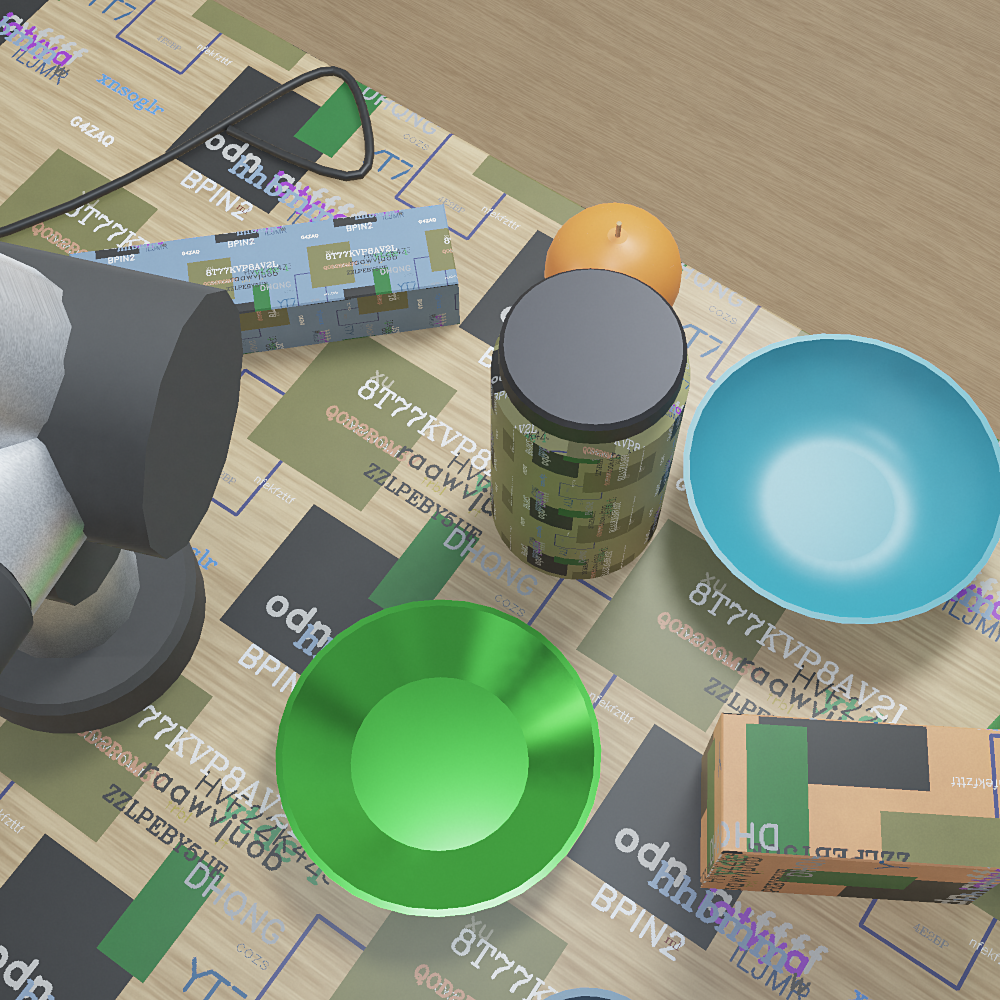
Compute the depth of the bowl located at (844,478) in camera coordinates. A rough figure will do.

The bowl located at (844,478) sits about 0.77 m away.

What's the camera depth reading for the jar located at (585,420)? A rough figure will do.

It's roughly 0.61 m from the lens.

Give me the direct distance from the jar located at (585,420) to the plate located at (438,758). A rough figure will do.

Approximately 0.19 m.

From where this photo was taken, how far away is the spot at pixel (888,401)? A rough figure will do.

Depth: 0.77 m.

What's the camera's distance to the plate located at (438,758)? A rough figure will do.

I'd estimate 0.71 m.

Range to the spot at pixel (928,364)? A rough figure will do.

I'd estimate 0.76 m.

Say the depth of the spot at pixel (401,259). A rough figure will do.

The depth is 0.78 m.

